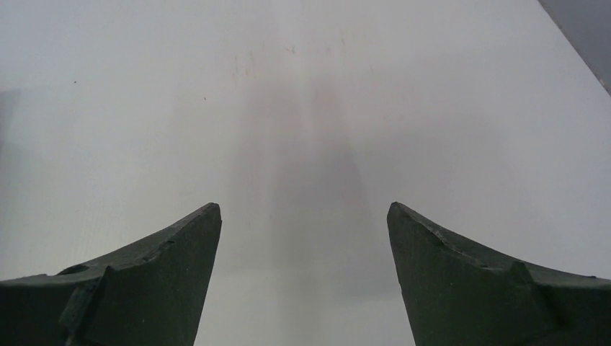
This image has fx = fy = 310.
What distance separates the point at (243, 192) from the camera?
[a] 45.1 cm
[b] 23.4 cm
b

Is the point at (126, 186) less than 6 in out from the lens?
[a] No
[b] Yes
a

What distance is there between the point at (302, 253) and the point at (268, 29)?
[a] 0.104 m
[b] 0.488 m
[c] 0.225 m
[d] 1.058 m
c

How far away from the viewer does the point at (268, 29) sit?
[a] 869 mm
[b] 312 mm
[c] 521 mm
b

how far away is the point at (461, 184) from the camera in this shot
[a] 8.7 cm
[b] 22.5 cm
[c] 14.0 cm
b

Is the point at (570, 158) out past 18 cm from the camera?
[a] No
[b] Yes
b

